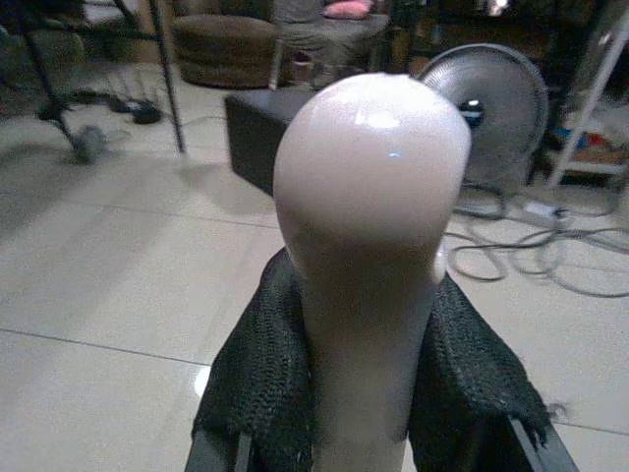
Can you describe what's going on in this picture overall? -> A glossy, pale object with a rounded top stands upright close to the camera, with dark fabric-like gripper fingers on either side. Behind it is an indoor room with a shiny tiled floor, a dark box-shaped object, a round fan and loose cables. Furniture and other clutter fill the dim background.
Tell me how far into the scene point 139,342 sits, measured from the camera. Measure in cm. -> About 85.7 centimeters
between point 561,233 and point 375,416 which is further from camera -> Point 561,233
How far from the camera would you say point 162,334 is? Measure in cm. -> About 87.2 centimeters
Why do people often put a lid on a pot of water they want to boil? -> To trap heat so it boils faster
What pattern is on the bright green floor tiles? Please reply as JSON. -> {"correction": "The floor tiles are not bright green; they are pale, off-white.", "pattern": "plain, with thin dark lines between the tiles"}
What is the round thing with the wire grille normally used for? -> Blowing air to cool people
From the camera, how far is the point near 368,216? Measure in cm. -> About 5.5 centimeters
